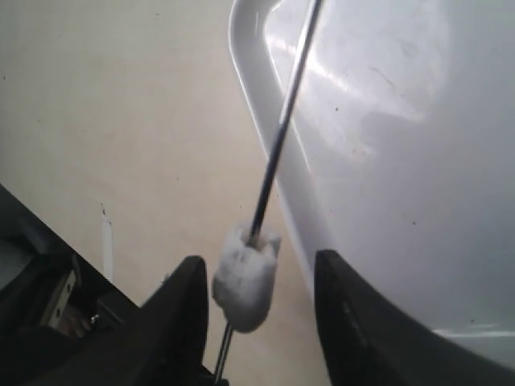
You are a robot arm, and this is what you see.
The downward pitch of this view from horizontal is 44 degrees.
